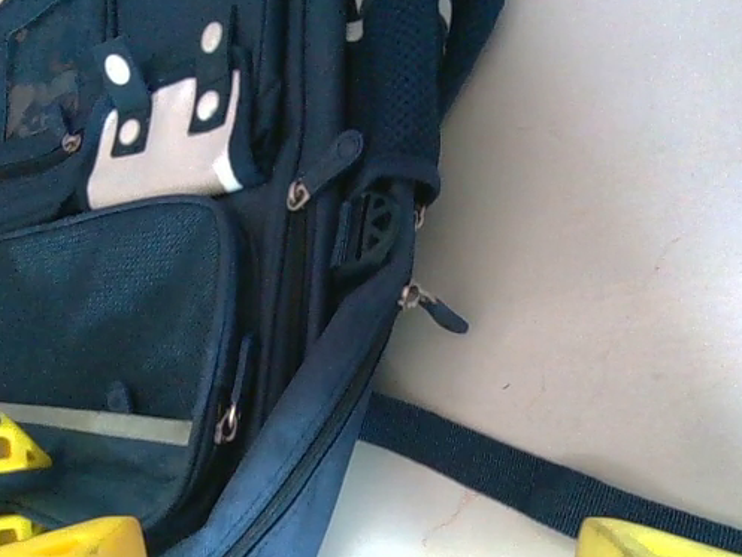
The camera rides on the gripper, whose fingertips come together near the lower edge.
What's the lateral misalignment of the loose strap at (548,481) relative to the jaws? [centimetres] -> 7.4 centimetres to the right
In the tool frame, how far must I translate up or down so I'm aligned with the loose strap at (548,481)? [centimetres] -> 8.1 centimetres down
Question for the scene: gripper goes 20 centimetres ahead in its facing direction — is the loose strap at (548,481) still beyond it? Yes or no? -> No
